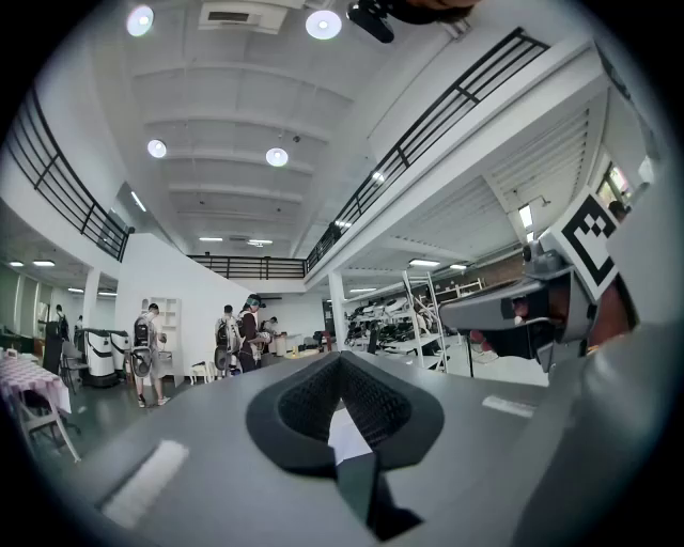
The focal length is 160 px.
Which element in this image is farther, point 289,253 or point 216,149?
point 289,253

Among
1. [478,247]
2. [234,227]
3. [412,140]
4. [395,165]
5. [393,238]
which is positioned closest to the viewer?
[412,140]

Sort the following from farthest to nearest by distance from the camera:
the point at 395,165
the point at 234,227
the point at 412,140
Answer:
the point at 234,227 → the point at 395,165 → the point at 412,140

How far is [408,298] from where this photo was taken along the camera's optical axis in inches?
77.49

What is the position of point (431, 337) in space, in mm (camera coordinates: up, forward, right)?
(-932, 2039, 1277)

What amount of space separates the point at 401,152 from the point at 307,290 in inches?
196.16

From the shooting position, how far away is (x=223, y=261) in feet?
15.989

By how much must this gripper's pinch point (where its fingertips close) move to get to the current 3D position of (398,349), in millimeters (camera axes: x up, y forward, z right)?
(-1576, 2961, 1167)

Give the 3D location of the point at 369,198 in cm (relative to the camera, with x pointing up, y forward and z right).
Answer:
(145.0, 296.9, 53.8)

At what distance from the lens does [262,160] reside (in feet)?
13.877

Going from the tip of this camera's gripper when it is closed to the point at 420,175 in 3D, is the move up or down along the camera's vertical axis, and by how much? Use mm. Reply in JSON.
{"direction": "up", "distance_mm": 1208}

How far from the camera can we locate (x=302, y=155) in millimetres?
4508

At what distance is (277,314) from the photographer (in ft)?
19.555

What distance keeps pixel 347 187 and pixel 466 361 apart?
6.669 meters

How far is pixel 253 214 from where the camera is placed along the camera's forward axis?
6401 mm

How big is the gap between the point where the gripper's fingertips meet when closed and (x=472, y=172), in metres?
2.069

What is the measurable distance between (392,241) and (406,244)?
0.426 meters

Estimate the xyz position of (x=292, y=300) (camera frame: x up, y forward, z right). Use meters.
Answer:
(-1.188, 6.427, -2.037)

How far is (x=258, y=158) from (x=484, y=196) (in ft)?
19.422

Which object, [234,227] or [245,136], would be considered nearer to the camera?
[245,136]

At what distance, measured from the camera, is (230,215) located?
19.583 ft

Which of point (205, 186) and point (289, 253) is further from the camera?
point (289, 253)

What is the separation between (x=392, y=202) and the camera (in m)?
2.111

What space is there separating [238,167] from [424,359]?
7055 mm

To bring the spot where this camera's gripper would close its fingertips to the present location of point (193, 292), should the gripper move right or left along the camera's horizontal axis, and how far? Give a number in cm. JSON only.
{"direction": "left", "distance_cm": 342.2}

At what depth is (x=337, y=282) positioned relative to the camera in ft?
12.549

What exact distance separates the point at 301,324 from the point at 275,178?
18.766 ft
